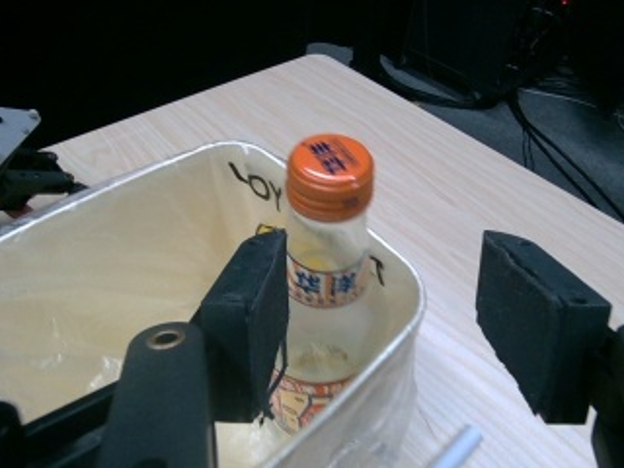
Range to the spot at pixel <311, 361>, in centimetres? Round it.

18 cm

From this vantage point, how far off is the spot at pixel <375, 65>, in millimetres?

1592 mm

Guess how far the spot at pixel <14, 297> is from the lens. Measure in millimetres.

203 mm

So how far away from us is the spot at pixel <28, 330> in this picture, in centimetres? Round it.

20 cm

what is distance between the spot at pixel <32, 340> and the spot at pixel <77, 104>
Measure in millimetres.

1047 mm

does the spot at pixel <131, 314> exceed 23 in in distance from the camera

no

